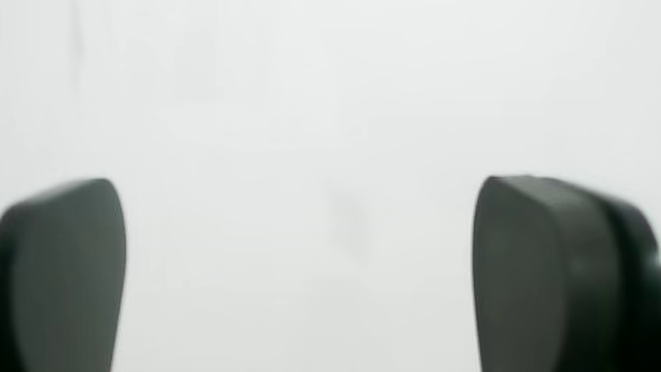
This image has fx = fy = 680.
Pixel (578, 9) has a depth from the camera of 21 cm.
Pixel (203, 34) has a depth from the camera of 22 cm.
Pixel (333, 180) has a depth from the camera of 19 cm.
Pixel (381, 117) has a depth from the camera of 20 cm.
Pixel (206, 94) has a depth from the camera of 21 cm.
